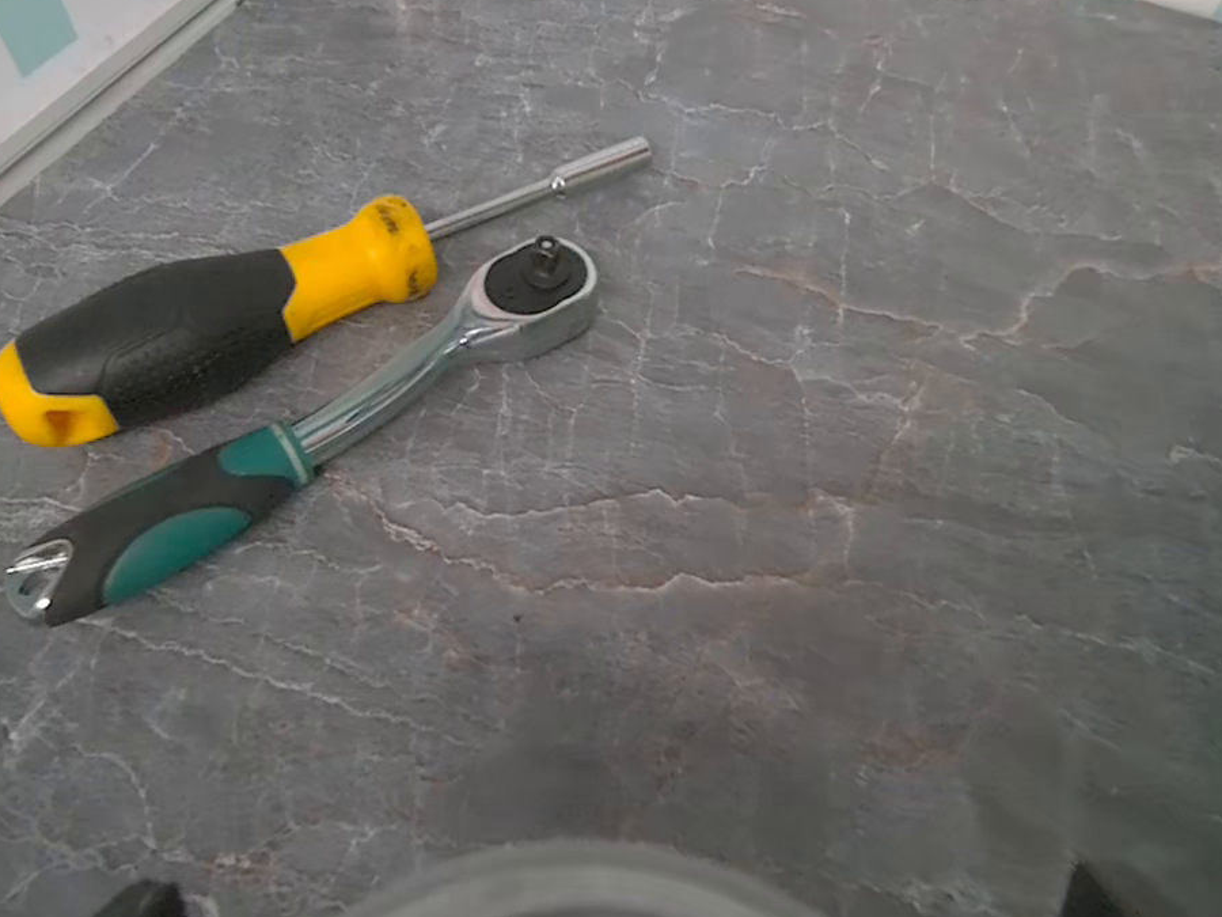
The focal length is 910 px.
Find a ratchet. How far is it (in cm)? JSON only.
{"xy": [170, 518], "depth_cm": 20.2}
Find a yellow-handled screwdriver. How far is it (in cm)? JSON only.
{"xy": [160, 341], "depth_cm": 21.3}
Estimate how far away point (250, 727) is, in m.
0.193
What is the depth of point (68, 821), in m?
0.182
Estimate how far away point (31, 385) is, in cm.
20.7
